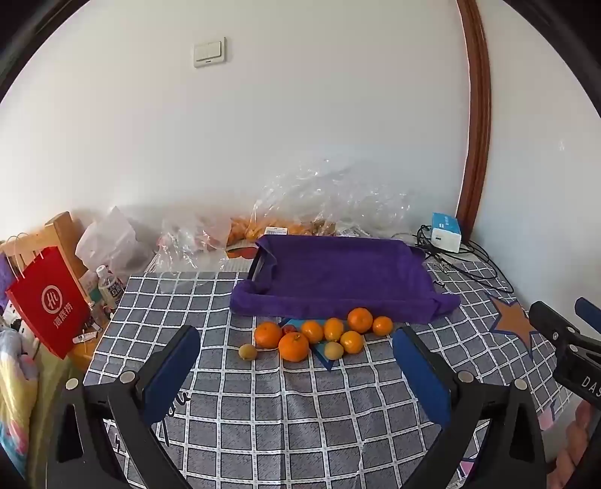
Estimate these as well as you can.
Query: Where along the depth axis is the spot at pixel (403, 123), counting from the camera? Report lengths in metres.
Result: About 0.518 m.
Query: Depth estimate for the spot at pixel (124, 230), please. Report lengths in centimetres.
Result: Depth: 51.2 cm.
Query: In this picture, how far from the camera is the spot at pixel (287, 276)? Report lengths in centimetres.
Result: Around 45.2 cm.
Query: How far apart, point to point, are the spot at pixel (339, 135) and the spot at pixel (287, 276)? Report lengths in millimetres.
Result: Around 396 mm.
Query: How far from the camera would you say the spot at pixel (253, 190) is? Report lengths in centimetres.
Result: Somewhere near 60.8 cm.
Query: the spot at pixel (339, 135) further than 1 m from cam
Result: No
